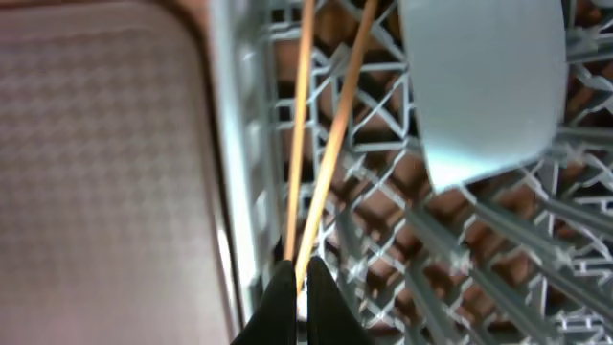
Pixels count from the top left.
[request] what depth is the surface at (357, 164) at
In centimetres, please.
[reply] I'd estimate 23.0 centimetres.
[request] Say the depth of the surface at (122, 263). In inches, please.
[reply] It's 10.3 inches away.
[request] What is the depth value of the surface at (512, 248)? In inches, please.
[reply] Looks like 9.4 inches.
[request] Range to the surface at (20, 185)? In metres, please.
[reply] 0.251 metres, roughly.
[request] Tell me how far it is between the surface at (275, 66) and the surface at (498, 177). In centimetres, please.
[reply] Approximately 18.5 centimetres.
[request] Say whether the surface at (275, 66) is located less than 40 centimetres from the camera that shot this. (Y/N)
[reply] Y.
